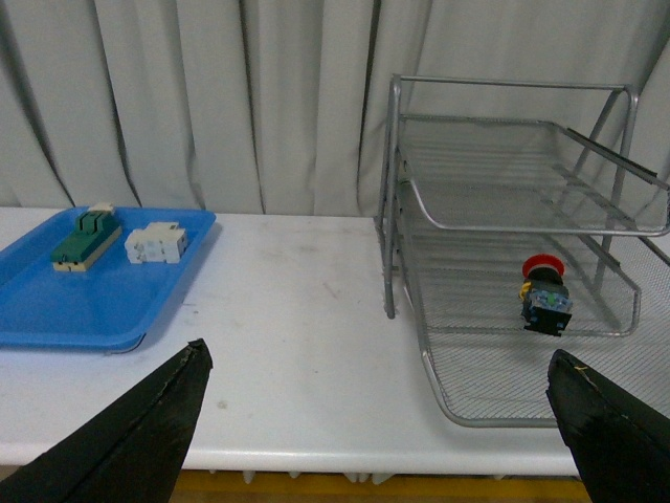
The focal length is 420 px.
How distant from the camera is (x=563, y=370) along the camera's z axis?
0.093 m

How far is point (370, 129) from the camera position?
2.122ft

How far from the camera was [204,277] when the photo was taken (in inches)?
22.92

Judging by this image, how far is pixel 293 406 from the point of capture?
1.306 feet

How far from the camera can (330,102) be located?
619mm

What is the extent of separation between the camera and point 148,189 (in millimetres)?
711

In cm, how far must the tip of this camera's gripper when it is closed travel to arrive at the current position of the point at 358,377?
34.5

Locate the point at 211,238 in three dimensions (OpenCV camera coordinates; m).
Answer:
(-0.199, -0.032, 0.677)

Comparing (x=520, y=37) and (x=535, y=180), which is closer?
(x=520, y=37)

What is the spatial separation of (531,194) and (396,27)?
32.7cm

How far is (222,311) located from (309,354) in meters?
0.132

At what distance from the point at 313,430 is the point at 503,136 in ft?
1.720

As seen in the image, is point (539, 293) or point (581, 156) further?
point (581, 156)

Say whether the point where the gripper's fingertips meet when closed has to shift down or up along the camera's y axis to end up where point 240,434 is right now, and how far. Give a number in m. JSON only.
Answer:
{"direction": "down", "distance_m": 0.135}

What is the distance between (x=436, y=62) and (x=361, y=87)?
0.111 m

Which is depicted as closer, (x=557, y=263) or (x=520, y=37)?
(x=557, y=263)

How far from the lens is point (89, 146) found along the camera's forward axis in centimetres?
67.1

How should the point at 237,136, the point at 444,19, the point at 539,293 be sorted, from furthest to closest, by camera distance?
1. the point at 237,136
2. the point at 444,19
3. the point at 539,293

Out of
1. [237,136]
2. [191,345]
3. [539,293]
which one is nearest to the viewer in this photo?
[191,345]

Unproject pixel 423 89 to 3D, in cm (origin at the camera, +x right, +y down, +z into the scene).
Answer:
(13.1, -24.9, 61.6)

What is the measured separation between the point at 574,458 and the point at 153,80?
676 millimetres

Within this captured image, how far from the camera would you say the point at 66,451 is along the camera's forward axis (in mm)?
65

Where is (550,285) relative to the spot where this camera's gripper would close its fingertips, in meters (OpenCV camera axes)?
(0.186, 0.004, 0.275)

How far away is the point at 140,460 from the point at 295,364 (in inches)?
15.00

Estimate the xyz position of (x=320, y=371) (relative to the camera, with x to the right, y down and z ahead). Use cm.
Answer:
(-1.5, 11.8, 43.7)

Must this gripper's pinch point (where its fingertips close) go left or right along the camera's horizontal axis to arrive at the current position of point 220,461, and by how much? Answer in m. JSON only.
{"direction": "left", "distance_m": 0.105}

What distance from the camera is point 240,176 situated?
695 mm
